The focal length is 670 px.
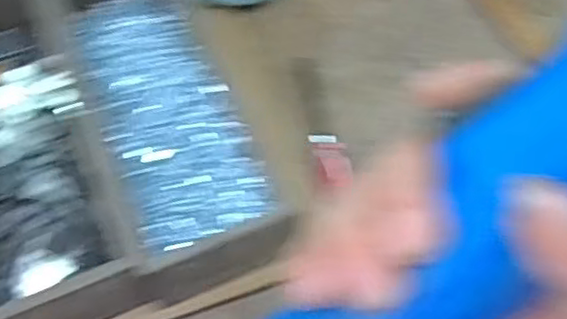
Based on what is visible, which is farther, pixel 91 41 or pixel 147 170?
pixel 91 41

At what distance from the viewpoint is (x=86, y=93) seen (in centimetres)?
48.9

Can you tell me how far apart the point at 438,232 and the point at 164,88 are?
34.1 centimetres

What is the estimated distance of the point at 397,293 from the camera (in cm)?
17.0

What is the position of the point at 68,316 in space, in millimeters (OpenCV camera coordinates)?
(-127, 93, 401)

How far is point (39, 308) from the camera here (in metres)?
0.39

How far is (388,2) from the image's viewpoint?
1.977 ft

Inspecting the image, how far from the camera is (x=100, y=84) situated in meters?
0.49

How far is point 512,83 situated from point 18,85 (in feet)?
1.44

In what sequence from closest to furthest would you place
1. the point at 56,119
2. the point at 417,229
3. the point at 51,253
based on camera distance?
the point at 417,229 → the point at 51,253 → the point at 56,119

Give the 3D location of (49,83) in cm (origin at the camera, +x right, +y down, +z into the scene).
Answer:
(-18.2, -5.9, 51.4)

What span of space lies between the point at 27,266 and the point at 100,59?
6.56 inches

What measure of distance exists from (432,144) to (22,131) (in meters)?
0.39

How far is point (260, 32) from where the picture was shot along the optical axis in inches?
23.06

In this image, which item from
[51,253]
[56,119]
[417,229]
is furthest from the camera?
[56,119]

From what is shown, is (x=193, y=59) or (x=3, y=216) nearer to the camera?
(x=3, y=216)

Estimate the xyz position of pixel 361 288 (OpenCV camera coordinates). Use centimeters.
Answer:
(2.0, 3.2, 17.3)

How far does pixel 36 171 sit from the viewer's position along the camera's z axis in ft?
1.50

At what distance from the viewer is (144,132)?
464 mm

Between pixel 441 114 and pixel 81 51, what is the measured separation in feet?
1.30

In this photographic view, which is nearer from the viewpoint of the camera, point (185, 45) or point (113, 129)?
point (113, 129)

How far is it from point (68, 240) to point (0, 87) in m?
0.17

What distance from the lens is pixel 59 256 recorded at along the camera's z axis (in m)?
0.43
